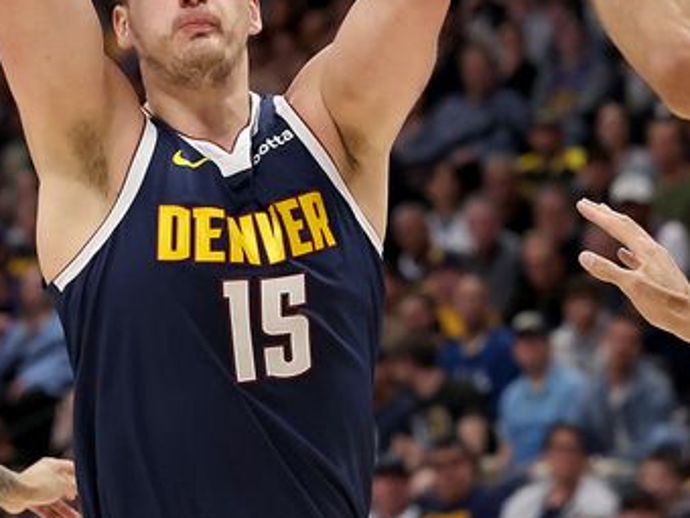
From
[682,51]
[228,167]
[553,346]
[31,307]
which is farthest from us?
[31,307]

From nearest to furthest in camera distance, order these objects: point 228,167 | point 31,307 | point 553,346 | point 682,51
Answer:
1. point 682,51
2. point 228,167
3. point 553,346
4. point 31,307

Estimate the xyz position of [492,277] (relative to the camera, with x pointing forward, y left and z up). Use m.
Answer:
(12.70, -0.80, -0.10)

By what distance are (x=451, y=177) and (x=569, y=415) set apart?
266 cm

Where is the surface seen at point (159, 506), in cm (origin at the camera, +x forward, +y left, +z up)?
(450, 36, -47)

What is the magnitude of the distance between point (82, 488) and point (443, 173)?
8924 mm

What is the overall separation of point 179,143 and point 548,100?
9731mm

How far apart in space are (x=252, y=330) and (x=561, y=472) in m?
6.07

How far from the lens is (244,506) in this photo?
14.7 feet

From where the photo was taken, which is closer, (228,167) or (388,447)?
(228,167)

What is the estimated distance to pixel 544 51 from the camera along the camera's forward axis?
570 inches

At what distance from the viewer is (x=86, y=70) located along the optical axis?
457 centimetres

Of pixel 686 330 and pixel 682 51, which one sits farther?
pixel 686 330

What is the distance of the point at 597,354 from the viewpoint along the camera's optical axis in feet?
37.3

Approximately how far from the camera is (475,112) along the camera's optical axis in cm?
1427

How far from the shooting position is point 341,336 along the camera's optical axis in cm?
460

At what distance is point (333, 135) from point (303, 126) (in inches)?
2.5

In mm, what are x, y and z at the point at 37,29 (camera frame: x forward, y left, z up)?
(4522, 595, 444)

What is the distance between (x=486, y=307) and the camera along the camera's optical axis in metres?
12.1

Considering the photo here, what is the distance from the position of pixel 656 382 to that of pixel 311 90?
21.3 feet

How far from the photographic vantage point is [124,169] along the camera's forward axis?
4612 millimetres

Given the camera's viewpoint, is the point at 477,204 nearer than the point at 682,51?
No

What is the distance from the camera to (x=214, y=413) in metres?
4.49
